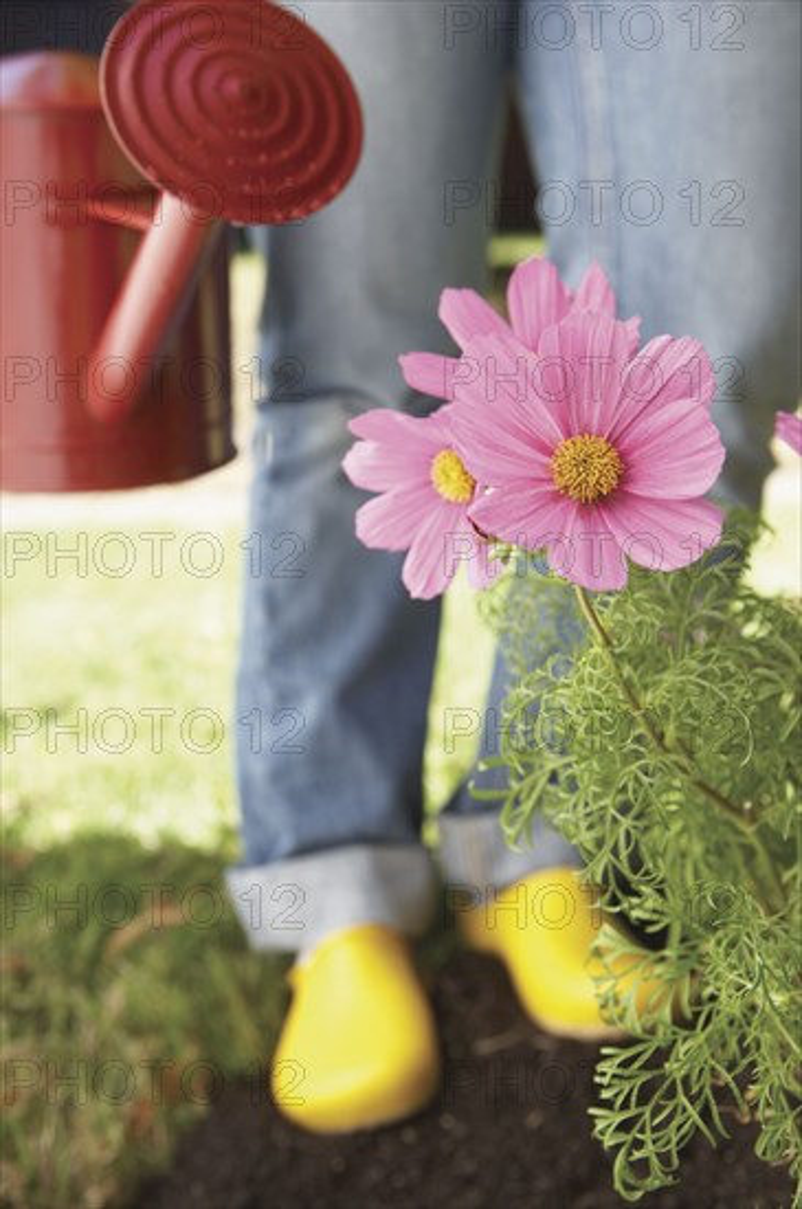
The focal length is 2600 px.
Length of the pink petal at (585, 370)?
A) 6.6 cm B) 3.3 cm C) 13.4 cm D) 1.6 cm
B) 3.3 cm
How wide is the pink cosmos flower at (592, 449) where the fingers would close on it?
A) 32.9 cm B) 13.0 cm C) 8.2 cm D) 20.7 cm
C) 8.2 cm
Do you know how wide the pink petal at (585, 370) is?
A) 4.7 cm B) 2.2 cm C) 1.0 cm
B) 2.2 cm
